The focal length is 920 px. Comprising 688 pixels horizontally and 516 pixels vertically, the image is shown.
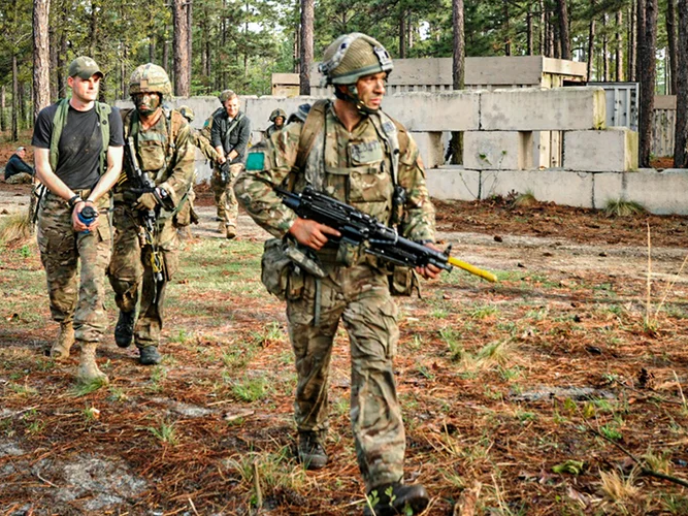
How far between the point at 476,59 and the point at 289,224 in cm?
2650

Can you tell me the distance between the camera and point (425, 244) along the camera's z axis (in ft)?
13.7

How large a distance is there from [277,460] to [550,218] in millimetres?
11365

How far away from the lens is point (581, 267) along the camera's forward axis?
1082 centimetres

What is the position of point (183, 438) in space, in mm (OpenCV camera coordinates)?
(-884, 989, 5043)

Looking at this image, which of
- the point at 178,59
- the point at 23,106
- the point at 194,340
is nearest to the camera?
the point at 194,340

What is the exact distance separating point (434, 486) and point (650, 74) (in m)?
21.8

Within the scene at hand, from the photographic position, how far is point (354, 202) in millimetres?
4212

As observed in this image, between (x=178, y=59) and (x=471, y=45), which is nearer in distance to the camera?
(x=178, y=59)

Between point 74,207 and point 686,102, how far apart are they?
58.3ft

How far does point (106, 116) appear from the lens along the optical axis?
20.7 ft

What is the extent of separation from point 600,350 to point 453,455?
8.32ft

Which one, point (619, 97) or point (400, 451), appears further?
point (619, 97)

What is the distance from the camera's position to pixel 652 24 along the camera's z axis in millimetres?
23043

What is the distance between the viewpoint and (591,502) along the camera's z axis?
4.05 m

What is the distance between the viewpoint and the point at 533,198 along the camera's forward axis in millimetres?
16267

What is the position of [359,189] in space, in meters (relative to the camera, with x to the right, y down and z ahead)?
(0.07, -0.31, 4.19)

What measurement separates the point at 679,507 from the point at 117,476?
2.63 metres

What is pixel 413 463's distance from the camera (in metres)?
4.59

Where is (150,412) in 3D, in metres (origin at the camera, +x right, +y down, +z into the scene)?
(-1.17, 0.93, 5.54)

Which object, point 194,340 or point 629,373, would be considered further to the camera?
point 194,340

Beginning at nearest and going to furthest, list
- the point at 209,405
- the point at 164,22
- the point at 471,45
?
1. the point at 209,405
2. the point at 164,22
3. the point at 471,45

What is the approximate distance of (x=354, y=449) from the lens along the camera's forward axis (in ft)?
15.7
